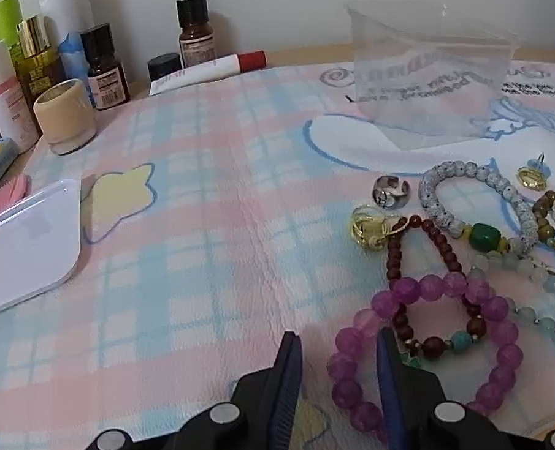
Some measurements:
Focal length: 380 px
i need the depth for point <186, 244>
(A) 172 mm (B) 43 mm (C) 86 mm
A
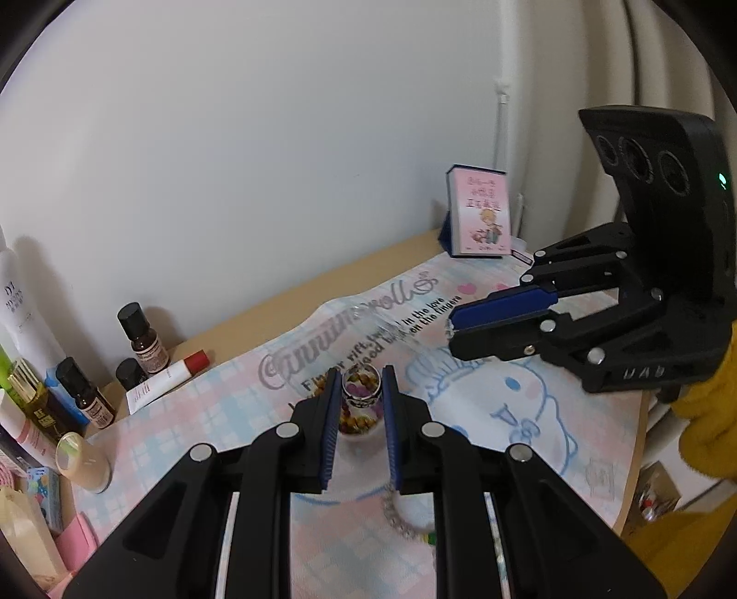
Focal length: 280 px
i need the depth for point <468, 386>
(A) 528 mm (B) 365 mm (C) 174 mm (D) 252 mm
D
